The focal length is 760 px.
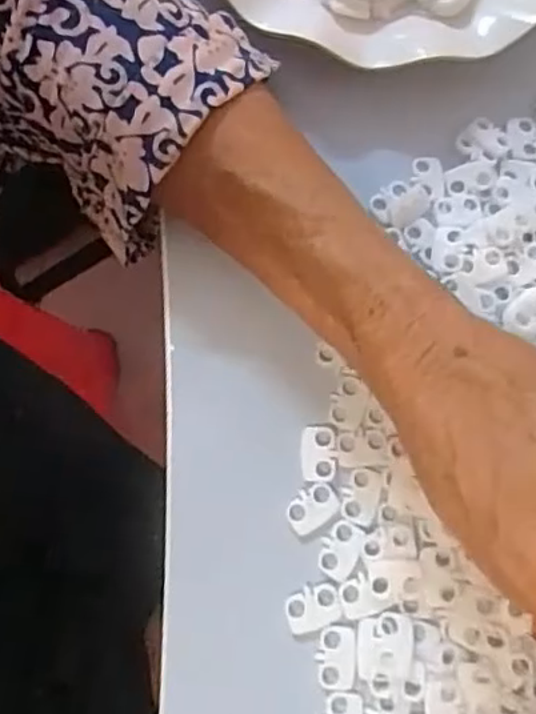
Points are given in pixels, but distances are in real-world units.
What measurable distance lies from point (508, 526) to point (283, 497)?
0.300ft

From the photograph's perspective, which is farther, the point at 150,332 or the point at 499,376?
the point at 150,332

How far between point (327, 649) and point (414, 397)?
0.323ft

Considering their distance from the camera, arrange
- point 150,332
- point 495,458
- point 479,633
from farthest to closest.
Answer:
point 150,332
point 479,633
point 495,458

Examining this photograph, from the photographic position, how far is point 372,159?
0.948ft

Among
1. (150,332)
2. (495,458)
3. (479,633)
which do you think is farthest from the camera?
(150,332)

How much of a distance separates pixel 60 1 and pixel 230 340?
0.132m

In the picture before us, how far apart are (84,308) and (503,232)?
2.613ft

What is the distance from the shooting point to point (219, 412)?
274mm

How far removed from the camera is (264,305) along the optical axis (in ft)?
0.917

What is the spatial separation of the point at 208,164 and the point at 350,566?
0.464 feet

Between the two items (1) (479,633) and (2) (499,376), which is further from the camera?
(1) (479,633)

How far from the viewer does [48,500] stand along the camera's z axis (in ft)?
1.406

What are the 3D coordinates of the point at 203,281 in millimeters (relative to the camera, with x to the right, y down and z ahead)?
(-24, -28, 277)

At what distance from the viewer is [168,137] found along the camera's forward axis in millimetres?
236

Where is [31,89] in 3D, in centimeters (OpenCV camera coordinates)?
(-8.2, -9.2, 25.1)

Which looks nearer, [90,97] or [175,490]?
[90,97]

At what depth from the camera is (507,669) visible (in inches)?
10.31

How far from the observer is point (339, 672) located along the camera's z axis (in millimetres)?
263

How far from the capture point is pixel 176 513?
0.266 metres

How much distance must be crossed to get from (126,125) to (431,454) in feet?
0.456

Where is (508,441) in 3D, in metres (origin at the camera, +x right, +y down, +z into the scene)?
(0.062, 0.021, 0.200)

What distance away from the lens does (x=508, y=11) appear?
285 millimetres
